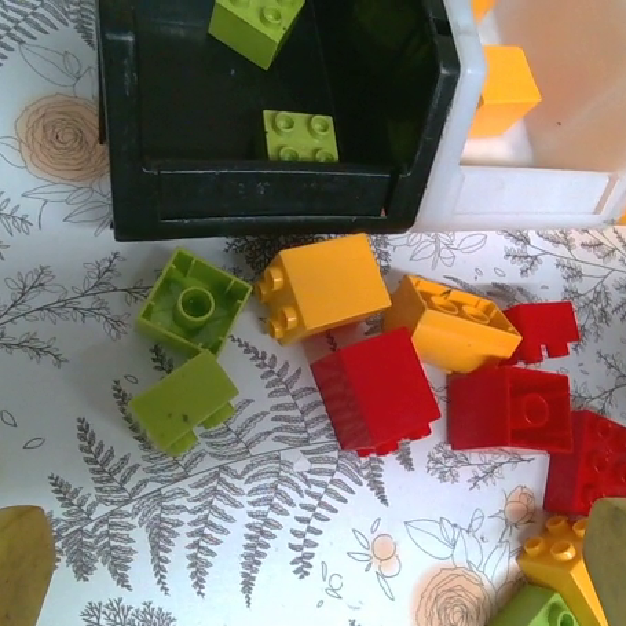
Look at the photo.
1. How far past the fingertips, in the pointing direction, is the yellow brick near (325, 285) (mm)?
About 121 millimeters
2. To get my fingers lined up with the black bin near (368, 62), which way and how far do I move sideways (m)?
0.024 meters right
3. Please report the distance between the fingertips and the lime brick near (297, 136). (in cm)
About 17.7 centimeters
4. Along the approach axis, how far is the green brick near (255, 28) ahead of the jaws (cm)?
About 19.8 centimeters
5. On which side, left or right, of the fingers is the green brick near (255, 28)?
Left
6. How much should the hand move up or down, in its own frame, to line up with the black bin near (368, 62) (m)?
0.076 meters up
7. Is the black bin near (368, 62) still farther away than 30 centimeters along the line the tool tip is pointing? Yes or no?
No
